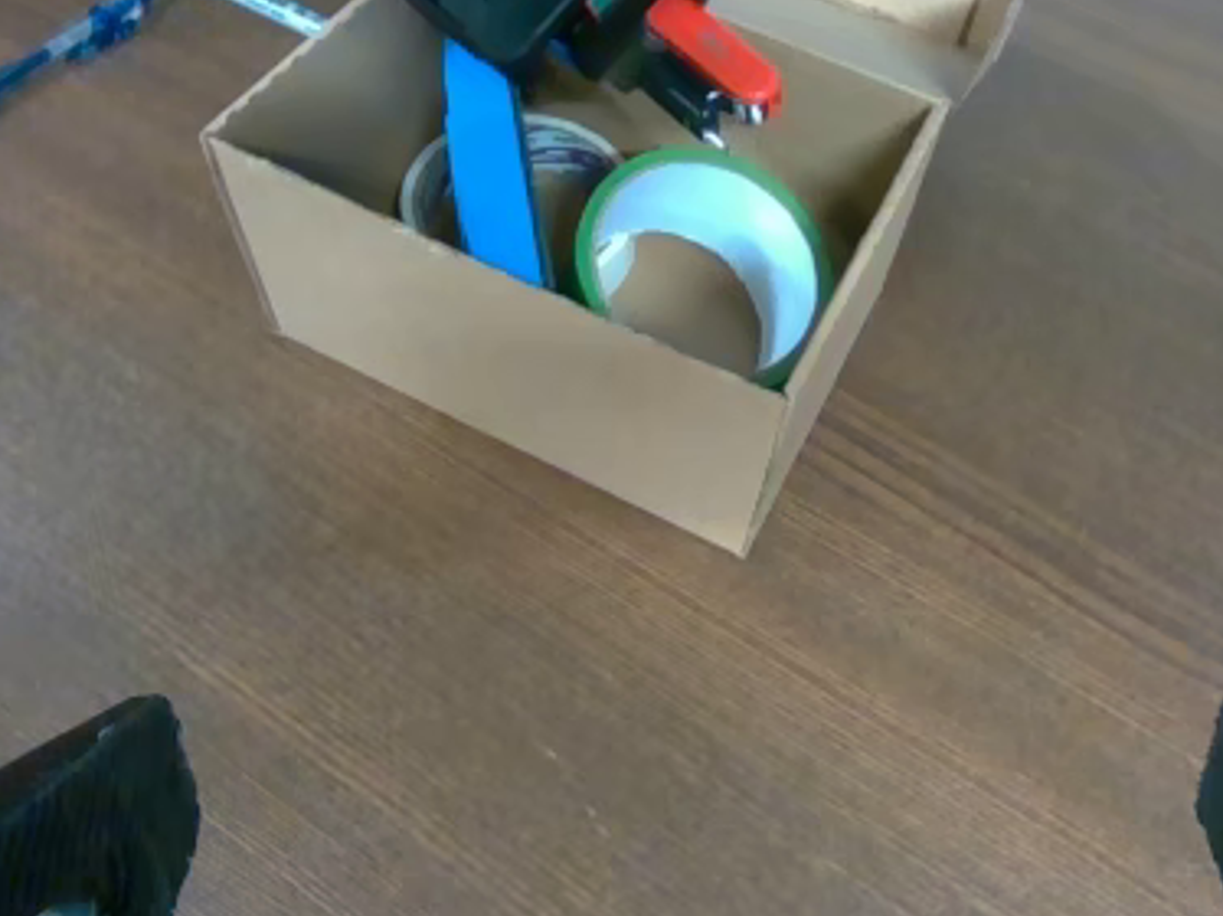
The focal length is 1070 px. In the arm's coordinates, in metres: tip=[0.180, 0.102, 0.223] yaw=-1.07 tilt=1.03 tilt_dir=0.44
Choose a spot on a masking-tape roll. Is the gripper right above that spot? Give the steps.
Masking-tape roll: at (691, 191)
Where the gripper would land: below the picture
Error right in the picture ≈ 0.010 m
Error up in the picture ≈ 0.237 m
Picture right, in the arm's axes = (cos(yaw), sin(yaw)) = (cos(-1.07), sin(-1.07)) = (0.480, -0.877)
Picture up, in the arm's axes = (-sin(yaw), cos(yaw)) = (0.877, 0.480)
Move = error right × picture right + error up × picture up = 0.010 × (0.480, -0.877) + 0.237 × (0.877, 0.480) = (0.213, 0.105) m
Goal = tip + move = (0.180, 0.102) + (0.213, 0.105) = (0.393, 0.207) m
Distance to move = √(0.213² + 0.105²) = 0.237 m
Lined up (within 0.02 m)? 0.237 ≥ 0.02, so no
